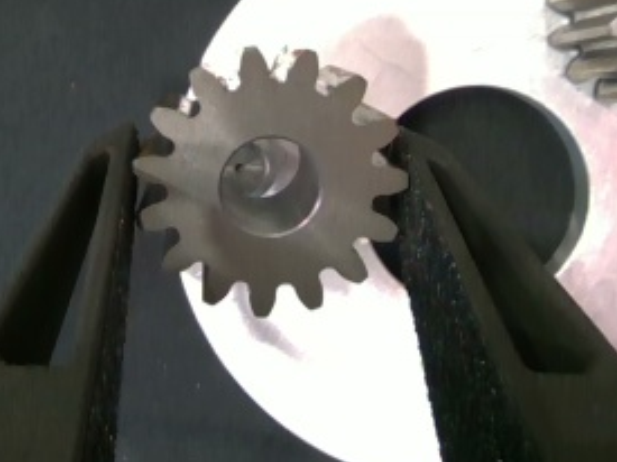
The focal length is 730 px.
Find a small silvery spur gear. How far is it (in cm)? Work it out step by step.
Location: (274, 173)
Opposite edges: (247, 50), (288, 282)
Span in pixels = sqrt((288 - 247)^2 + (282 - 50)^2) = 236 px
Physical span: about 3.6 cm
Distance = focal length * physical span / span in pixels = 730 * 3.6 / 236 = 11.1 cm
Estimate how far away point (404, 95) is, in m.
0.161
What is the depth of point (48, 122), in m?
0.173
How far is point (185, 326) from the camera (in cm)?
17.7
